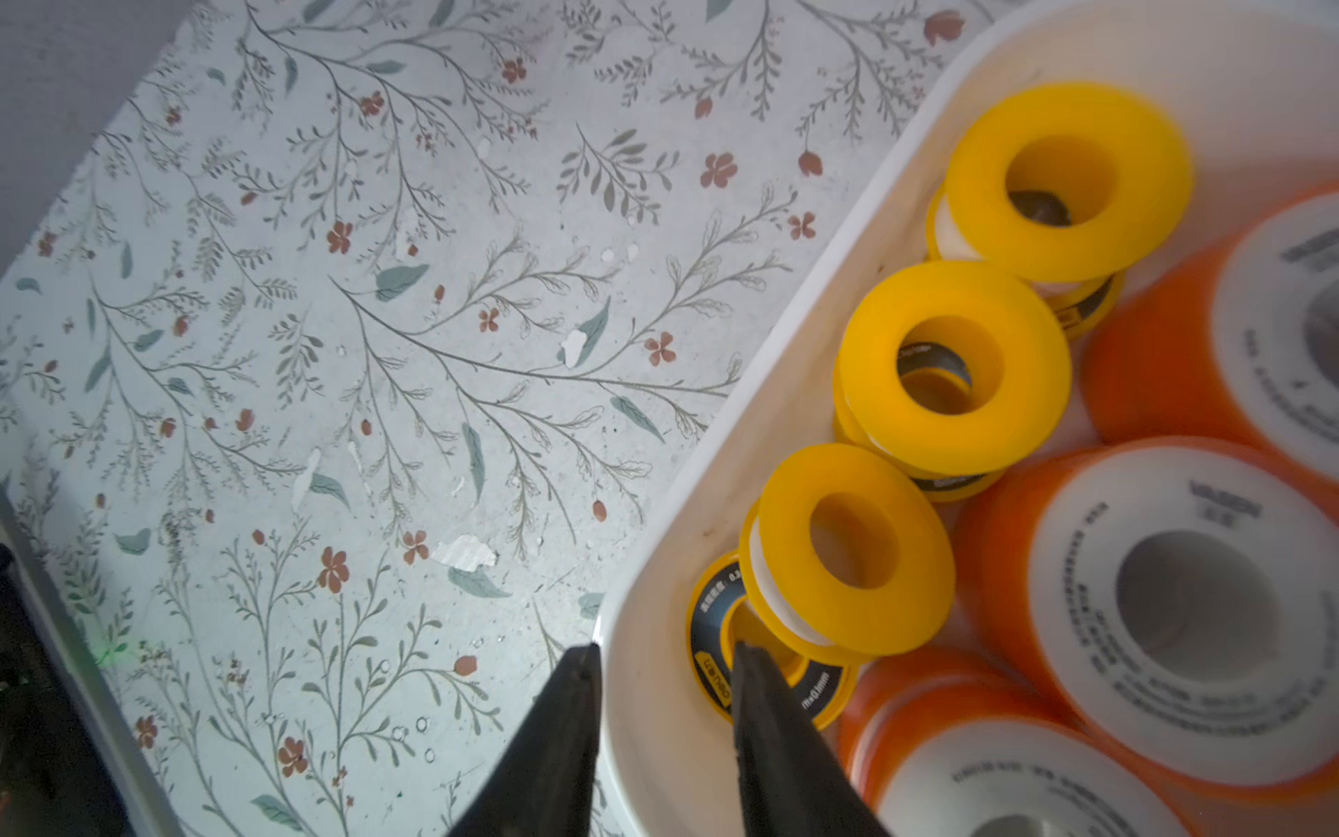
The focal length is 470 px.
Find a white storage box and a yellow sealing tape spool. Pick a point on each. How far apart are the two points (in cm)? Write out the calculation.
White storage box: pixel (1215, 82), depth ≈ 12.5 cm
Yellow sealing tape spool: pixel (867, 608), depth ≈ 12.6 cm
Offset in the image plane ≈ 16.2 cm
Depth offset = 12.6 − 12.5 = 0.1 cm
Total distance = √(offset in the image plane² + depth offset²) = √(16.2² + 0.1²) = 16.2 cm
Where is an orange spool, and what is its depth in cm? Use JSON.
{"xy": [1151, 568], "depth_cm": 12.1}
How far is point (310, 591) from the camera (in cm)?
22.6
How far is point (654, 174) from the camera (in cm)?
21.9
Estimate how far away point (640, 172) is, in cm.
22.1
